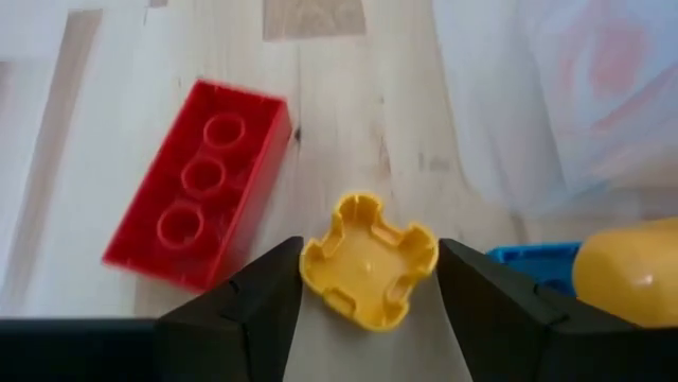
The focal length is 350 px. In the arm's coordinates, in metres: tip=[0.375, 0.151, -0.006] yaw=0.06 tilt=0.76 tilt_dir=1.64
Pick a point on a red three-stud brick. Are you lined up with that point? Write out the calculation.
Red three-stud brick: pixel (198, 184)
Where the gripper would land if it went straight down: (372, 252)
Gap right in the picture ≈ -0.054 m
Gap up in the picture ≈ 0.018 m
Picture right, in the arm's axes = (cos(yaw), sin(yaw)) = (cos(0.06), sin(0.06)) = (0.998, 0.060)
Picture up, in the arm's axes = (-sin(yaw), cos(yaw)) = (-0.060, 0.998)
Move = gap right × picture right + gap up × picture up = -0.054 × (0.998, 0.060) + 0.018 × (-0.060, 0.998) = (-0.055, 0.015) m
Goal = tip + move = (0.375, 0.151) + (-0.055, 0.015) = (0.320, 0.166) m
Length of the move = √((-0.055)² + 0.015²) = 0.057 m
Lined up (within 0.02 m)? 0.057 ≥ 0.02, so no
